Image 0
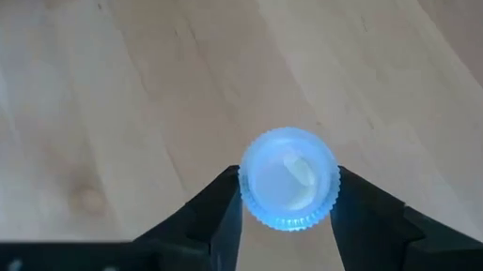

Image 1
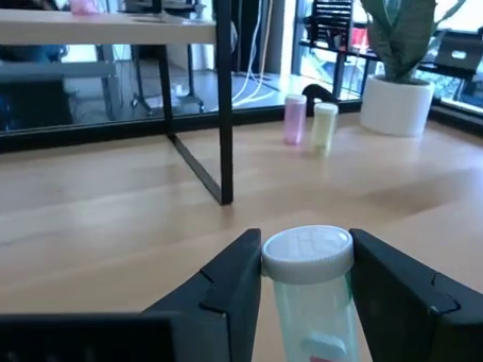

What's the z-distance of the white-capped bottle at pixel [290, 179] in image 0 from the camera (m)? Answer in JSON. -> {"result_m": 0.088}
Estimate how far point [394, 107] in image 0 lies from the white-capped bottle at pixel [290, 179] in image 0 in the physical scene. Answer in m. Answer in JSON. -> {"result_m": 0.121}
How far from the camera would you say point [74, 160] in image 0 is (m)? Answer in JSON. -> {"result_m": 0.206}
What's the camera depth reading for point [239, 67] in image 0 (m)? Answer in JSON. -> {"result_m": 0.200}
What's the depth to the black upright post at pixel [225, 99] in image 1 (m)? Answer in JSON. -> {"result_m": 0.265}
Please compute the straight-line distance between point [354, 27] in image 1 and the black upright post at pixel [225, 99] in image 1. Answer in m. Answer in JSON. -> {"result_m": 2.441}
